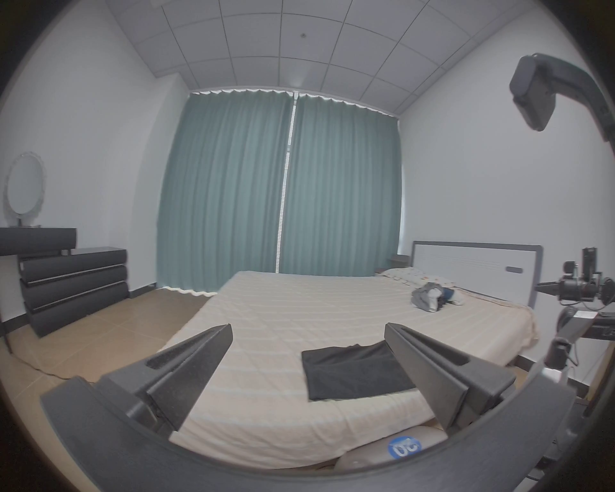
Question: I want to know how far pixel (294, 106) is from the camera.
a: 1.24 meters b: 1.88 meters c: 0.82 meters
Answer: b

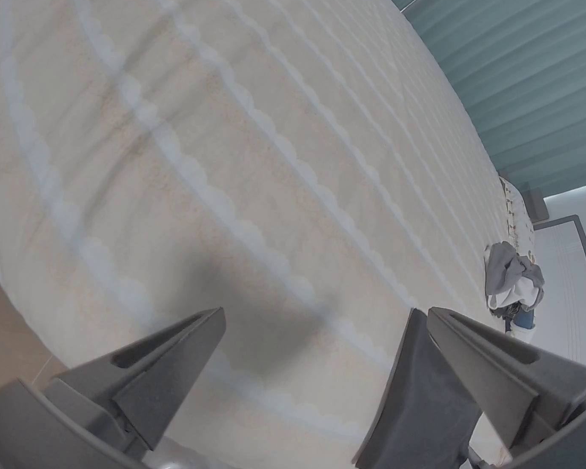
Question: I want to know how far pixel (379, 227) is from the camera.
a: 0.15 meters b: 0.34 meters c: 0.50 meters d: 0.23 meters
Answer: d

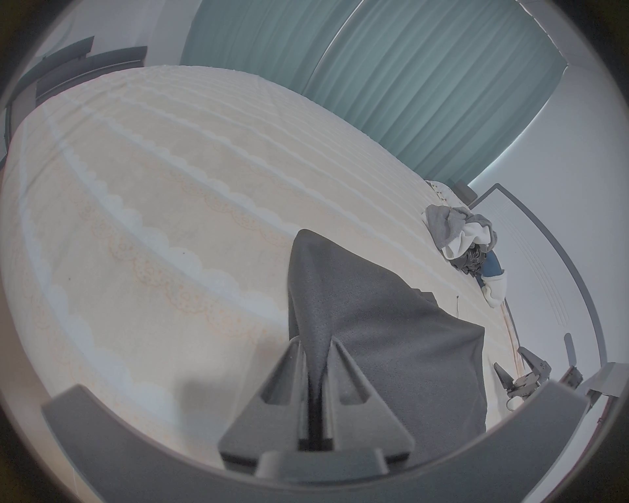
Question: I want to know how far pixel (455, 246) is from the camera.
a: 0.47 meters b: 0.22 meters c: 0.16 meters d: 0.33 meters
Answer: d

